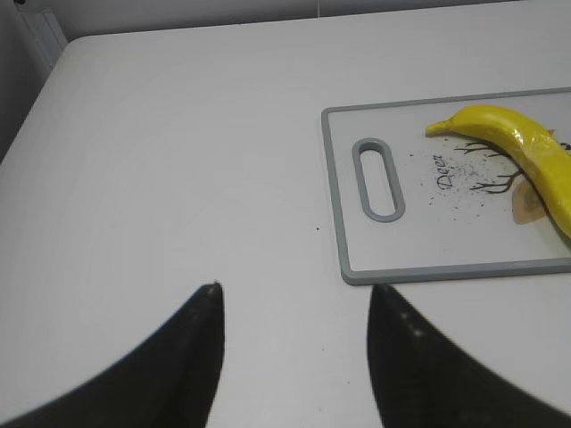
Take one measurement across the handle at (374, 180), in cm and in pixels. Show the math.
True size ≈ 4.1 cm
Endpoints: (358, 185), (397, 175)
Apparent size = √((397 − 358)² + (185 − 175)²) = 40 px
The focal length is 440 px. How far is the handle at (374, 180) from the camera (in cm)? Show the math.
Depth = focal length × true size / apparent size = 440 × 4.1 / 40 = 45.1 cm
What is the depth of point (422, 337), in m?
0.09
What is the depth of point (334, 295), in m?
0.37
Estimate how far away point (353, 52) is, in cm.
58.7
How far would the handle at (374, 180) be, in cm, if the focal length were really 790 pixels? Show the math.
Depth = focal length × true size / apparent size = 790 × 4.1 / 40 = 81.0 cm
